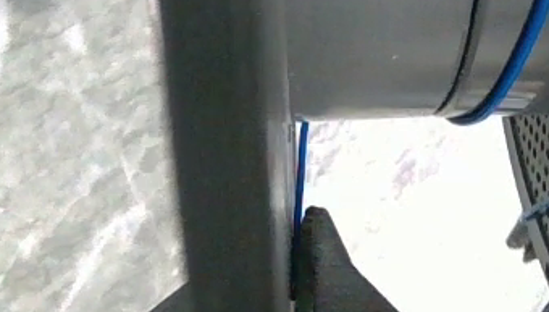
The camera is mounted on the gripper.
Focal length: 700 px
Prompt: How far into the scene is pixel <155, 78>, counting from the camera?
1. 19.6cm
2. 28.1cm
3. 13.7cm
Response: 2

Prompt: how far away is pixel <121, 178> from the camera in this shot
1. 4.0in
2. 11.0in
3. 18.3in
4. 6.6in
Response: 2

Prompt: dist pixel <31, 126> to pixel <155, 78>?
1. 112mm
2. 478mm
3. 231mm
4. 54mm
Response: 4

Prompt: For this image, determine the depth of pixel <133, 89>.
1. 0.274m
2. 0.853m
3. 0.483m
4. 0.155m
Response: 1

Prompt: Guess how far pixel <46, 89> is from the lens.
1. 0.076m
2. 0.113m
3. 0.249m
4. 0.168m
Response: 3

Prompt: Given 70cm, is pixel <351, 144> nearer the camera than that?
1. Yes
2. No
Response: 1

